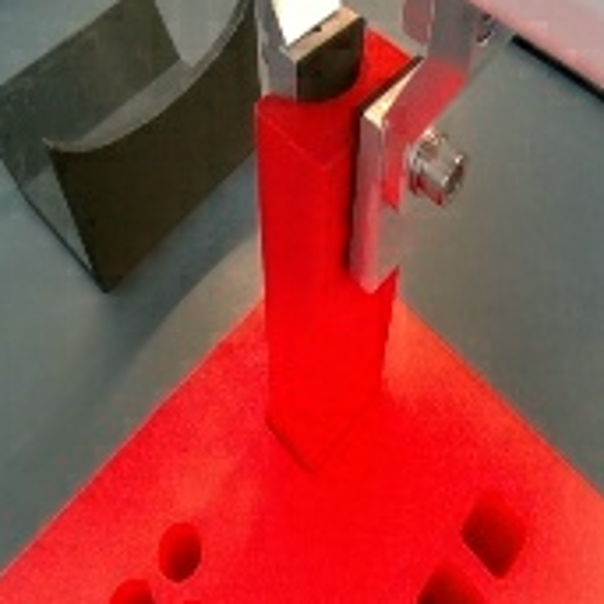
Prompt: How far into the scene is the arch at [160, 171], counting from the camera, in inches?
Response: 11.2 inches

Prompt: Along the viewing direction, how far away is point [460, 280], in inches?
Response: 11.5 inches

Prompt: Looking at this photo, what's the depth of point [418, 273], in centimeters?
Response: 29.5 centimeters

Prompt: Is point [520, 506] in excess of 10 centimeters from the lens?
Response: yes

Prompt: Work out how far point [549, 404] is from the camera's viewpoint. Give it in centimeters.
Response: 25.9 centimeters

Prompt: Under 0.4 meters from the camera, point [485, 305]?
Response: yes

